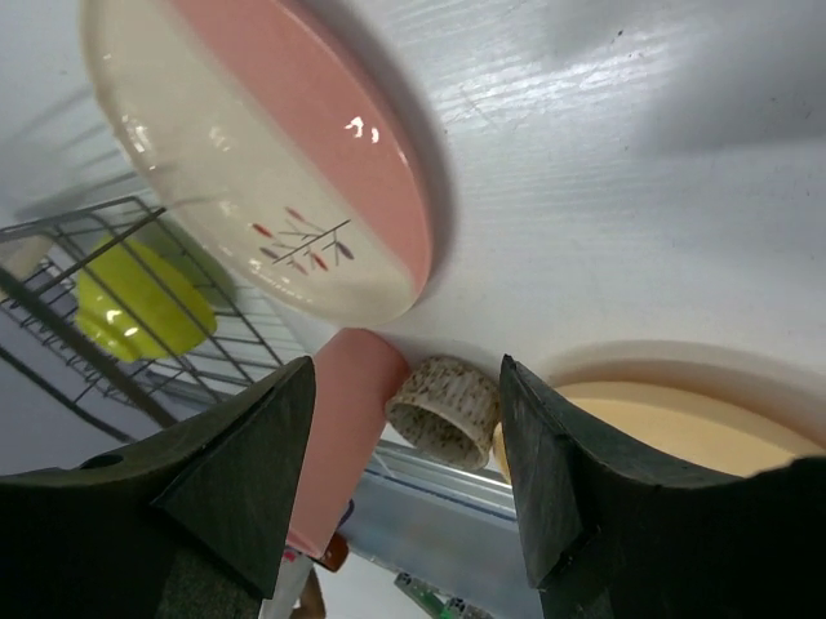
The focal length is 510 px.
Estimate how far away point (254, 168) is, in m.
0.275
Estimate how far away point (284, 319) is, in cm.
39.9
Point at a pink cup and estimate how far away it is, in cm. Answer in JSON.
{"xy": [359, 370], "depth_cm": 32.7}
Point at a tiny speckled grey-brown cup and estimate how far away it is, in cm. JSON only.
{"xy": [443, 409], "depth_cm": 28.9}
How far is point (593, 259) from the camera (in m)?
0.207
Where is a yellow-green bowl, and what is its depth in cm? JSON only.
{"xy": [107, 316], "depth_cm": 35.7}
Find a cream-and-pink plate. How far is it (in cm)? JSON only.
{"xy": [271, 147], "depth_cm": 25.6}
